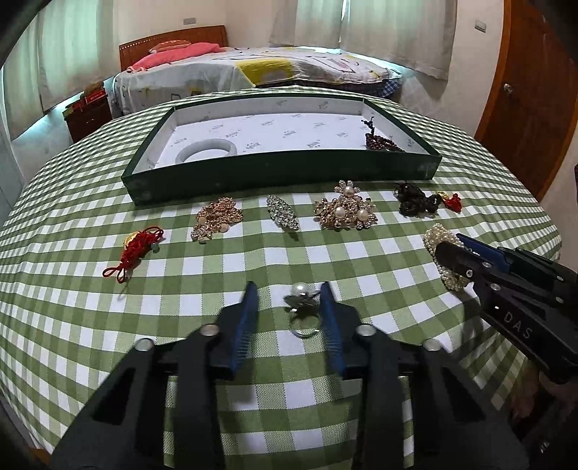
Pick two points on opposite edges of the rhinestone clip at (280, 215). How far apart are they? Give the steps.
Real size ≈ 1.8 cm
Edge pixels: (274, 222), (291, 206)
Size in pixels = sqrt((291 - 274)^2 + (222 - 206)^2) = 23 px
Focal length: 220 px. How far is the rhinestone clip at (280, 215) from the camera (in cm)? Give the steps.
Distance = focal length * real size / size in pixels = 220 * 1.8 / 23 = 17.2 cm
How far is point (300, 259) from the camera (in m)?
0.147
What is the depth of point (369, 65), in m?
1.111
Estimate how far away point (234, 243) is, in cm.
15.4
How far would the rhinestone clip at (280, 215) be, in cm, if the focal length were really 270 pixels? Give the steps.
Distance = focal length * real size / size in pixels = 270 * 1.8 / 23 = 21.1 cm
